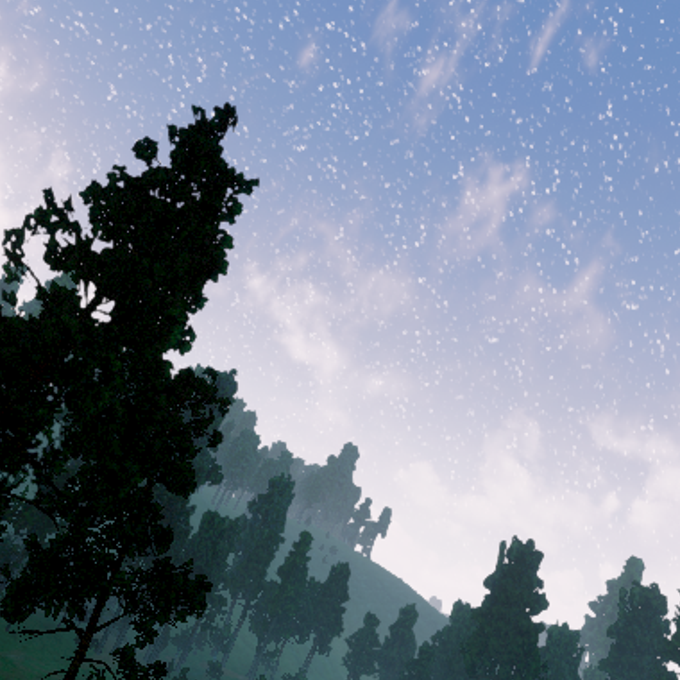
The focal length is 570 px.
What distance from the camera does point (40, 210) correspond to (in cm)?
2432

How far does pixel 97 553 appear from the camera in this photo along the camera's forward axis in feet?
89.7

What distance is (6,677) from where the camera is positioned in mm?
71685

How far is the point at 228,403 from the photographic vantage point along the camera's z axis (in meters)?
35.8

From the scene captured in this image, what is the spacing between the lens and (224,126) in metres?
33.4

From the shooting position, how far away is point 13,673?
7394cm

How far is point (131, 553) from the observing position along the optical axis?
94.3 ft

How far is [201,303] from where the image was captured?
35.1 meters
